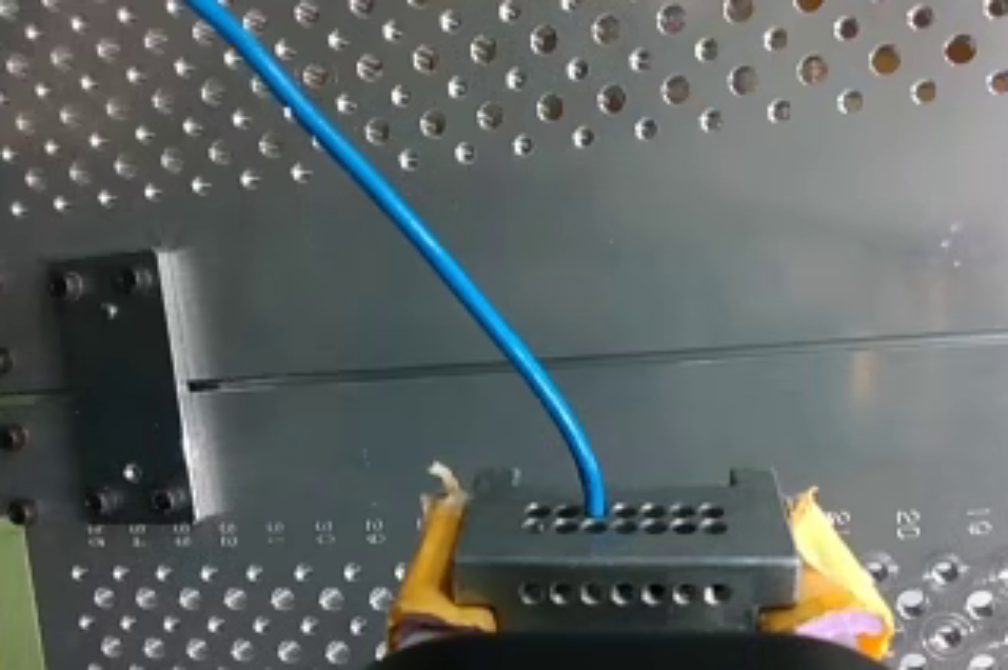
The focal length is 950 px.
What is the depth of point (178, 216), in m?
0.338
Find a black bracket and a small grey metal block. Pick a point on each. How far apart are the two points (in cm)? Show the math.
Black bracket: at (109, 289), depth ≈ 34.4 cm
Small grey metal block: at (684, 564), depth ≈ 10.7 cm
Difference in the image plane ≈ 19.7 cm
Depth difference = 34.4 − 10.7 = 23.7 cm
Straight-line distance = √(difference in the image plane² + depth difference²) = √(19.7² + 23.7²) = 30.8 cm
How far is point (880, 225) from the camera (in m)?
0.278
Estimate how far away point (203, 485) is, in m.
0.351
